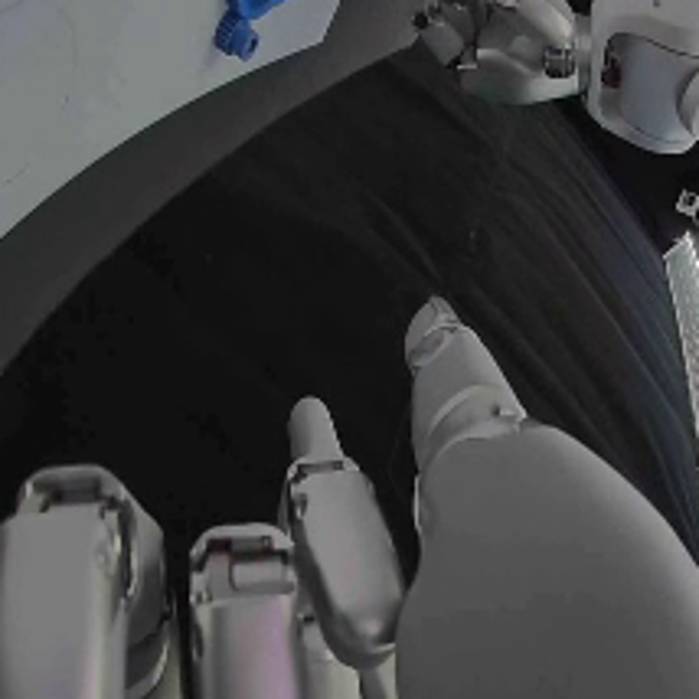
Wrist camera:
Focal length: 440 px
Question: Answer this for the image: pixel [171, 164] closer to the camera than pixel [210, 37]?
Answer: nope

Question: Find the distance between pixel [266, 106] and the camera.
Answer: 0.390 metres

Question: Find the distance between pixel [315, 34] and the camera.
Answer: 0.356 metres

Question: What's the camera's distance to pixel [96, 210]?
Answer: 0.245 metres

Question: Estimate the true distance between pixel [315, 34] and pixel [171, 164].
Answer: 0.151 metres

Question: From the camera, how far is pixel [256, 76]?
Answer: 0.337 metres

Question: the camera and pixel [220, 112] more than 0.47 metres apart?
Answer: nope

